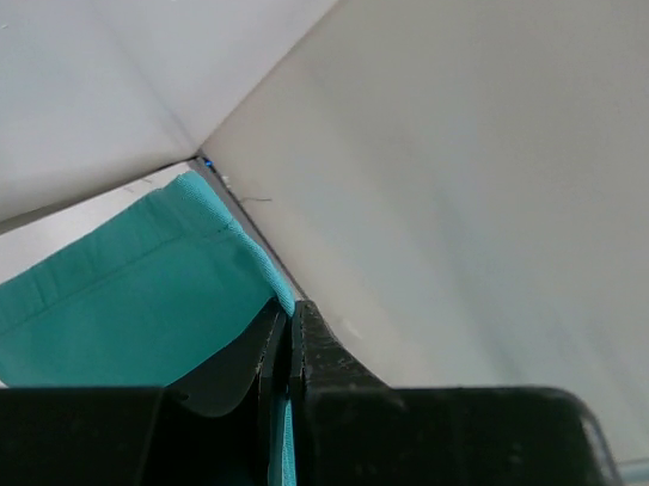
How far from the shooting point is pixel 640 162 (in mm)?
530

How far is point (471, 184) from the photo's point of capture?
60.0 centimetres

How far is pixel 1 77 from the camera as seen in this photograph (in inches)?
11.04

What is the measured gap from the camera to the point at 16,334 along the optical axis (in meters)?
0.150

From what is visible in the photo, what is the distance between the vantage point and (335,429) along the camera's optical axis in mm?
32

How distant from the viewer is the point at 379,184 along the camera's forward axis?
640mm

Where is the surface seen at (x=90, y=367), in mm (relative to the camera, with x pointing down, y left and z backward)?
(42, 80, -154)

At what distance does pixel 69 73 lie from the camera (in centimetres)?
32.6

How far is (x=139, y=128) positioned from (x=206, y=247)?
1.319 ft

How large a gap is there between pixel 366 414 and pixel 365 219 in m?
0.639

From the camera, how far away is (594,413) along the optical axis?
0.665 metres

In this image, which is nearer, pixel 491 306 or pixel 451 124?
pixel 451 124

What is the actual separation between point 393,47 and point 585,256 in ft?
1.142

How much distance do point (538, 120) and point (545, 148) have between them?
3.5 cm

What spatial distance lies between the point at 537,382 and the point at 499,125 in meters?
0.373

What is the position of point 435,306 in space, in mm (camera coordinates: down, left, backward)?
(92, -161, -683)

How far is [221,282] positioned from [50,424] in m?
0.124

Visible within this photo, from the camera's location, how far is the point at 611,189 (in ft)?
1.802

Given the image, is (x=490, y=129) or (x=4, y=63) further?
(x=490, y=129)

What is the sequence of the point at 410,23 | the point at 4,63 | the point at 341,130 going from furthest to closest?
the point at 341,130 > the point at 410,23 > the point at 4,63

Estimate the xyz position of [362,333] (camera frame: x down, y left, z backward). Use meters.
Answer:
(0.145, -0.060, -0.744)

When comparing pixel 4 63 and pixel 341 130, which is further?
pixel 341 130

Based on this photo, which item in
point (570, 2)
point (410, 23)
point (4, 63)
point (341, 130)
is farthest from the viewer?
point (341, 130)
